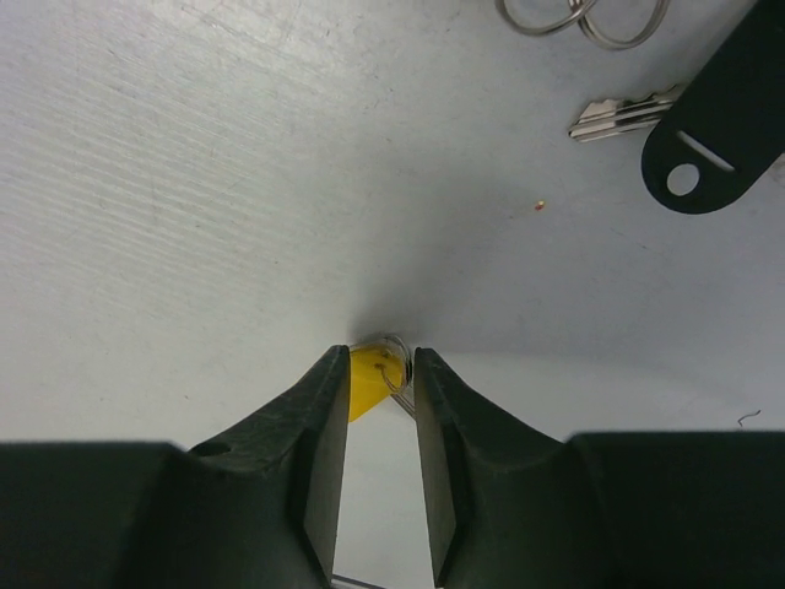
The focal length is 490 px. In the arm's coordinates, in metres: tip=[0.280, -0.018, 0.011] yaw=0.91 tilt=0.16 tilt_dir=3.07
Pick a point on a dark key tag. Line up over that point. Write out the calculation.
Dark key tag: pixel (724, 129)
Spot straight below the gripper: (383, 335)
Offset right in the image ≈ 0.067 m
Offset up in the image ≈ 0.077 m
Image right, in the arm's axes = (cos(yaw), sin(yaw)) = (cos(0.91), sin(0.91)) = (0.614, 0.790)
Image up, in the arm's axes = (-sin(yaw), cos(yaw)) = (-0.790, 0.614)
Move = offset right × image right + offset up × image up = 0.067 × (0.614, 0.790) + 0.077 × (-0.790, 0.614) = (-0.020, 0.100) m
New position = tip + move = (0.280, -0.018) + (-0.020, 0.100) = (0.260, 0.082) m
Length of the move = √((-0.020)² + 0.100²) = 0.102 m
Lined up to begin with (within 0.02 m)? 0.102 ≥ 0.02, so no
